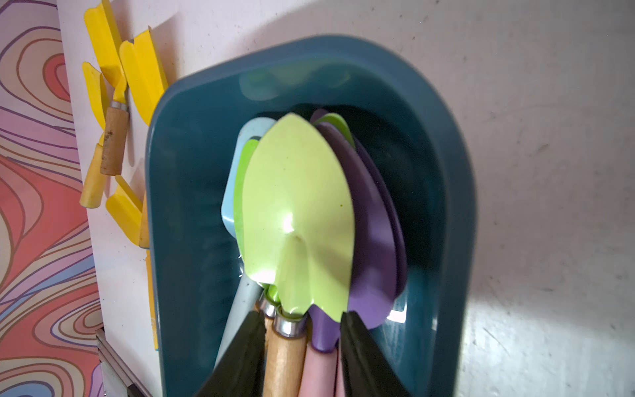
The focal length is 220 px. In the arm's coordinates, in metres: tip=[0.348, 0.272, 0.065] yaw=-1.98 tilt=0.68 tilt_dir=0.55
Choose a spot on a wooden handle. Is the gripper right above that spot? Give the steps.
Wooden handle: at (286, 361)
Where the gripper would land: (327, 305)
Offset right in the image ≈ -0.020 m
Offset up in the image ≈ -0.032 m
Image right, in the arm's axes = (cos(yaw), sin(yaw)) = (cos(-1.98), sin(-1.98)) = (-0.398, -0.917)
Image up, in the arm's axes = (-sin(yaw), cos(yaw)) = (0.917, -0.398)
Move = offset right × image right + offset up × image up = -0.020 × (-0.398, -0.917) + (-0.032) × (0.917, -0.398) = (-0.021, 0.031) m
Target = tip + move = (0.348, 0.272) + (-0.021, 0.031) = (0.327, 0.303) m
Length of the move = √((-0.021)² + 0.031²) = 0.037 m
Lined up (within 0.02 m)? 0.037 ≥ 0.02, so no
